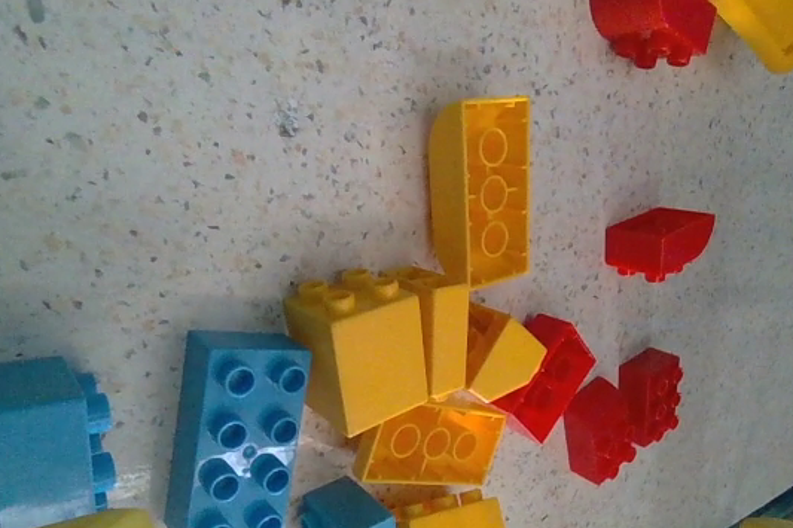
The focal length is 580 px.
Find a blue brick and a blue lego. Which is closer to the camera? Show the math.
Blue brick: pixel (45, 415), depth ≈ 12.4 cm
Blue lego: pixel (244, 378), depth ≈ 16.3 cm
Depths: 12.4 < 16.3
Answer: blue brick
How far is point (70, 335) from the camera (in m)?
0.151
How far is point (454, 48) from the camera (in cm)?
20.2
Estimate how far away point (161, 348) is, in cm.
16.6
